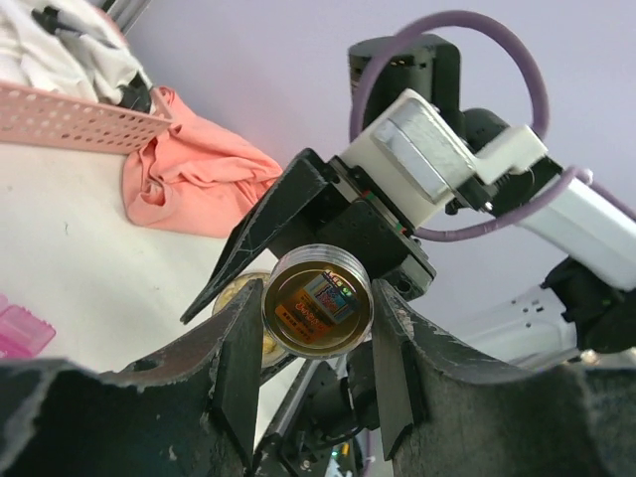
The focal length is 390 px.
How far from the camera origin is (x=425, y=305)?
78.1cm

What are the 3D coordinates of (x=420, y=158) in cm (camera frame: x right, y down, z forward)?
(4.0, -3.3, 16.0)

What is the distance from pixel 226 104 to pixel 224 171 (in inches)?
8.11

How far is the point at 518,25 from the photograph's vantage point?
61.8 cm

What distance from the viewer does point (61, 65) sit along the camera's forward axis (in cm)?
41.3

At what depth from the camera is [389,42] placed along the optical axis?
0.226m

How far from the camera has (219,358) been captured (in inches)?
3.16

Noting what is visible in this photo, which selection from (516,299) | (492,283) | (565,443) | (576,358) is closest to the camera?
(565,443)

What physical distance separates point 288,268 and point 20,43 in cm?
46.2

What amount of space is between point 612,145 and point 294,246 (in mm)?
640

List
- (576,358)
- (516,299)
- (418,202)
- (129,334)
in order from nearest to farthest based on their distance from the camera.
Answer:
(418,202), (129,334), (576,358), (516,299)

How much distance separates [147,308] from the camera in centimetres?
41.6

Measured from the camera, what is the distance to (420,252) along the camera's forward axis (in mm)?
216

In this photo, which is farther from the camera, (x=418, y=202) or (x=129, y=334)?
(x=129, y=334)

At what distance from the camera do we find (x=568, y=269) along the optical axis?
424 millimetres

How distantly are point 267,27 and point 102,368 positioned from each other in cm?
63.0

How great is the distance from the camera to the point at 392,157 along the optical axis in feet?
0.571

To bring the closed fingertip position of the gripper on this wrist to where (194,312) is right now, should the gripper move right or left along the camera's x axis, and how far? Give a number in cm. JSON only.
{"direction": "left", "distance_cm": 7.3}

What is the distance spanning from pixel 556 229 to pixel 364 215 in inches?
8.33

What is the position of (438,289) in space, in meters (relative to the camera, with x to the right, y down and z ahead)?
(0.227, 0.103, 0.766)

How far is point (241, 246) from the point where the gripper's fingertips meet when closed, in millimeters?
80

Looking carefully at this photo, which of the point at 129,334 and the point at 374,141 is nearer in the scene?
the point at 374,141

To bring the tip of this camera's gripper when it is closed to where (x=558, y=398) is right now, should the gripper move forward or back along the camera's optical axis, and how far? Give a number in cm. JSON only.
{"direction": "back", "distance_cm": 11.6}

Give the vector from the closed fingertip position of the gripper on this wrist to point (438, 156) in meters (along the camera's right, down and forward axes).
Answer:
(0.049, -0.053, 0.010)

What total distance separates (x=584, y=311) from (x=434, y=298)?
1.256ft

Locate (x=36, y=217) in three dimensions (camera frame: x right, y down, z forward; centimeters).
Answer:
(-28.2, -2.0, 37.5)
